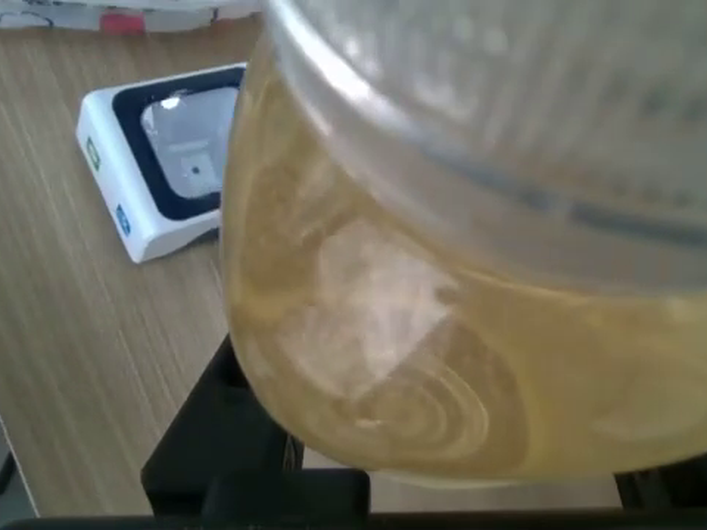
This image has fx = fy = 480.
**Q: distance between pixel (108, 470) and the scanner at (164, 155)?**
187 mm

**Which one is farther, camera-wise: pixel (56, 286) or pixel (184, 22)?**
pixel (184, 22)

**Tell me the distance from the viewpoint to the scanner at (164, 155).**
293 mm

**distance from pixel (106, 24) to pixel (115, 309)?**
190 mm

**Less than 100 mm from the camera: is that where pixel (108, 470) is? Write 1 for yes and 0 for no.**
0

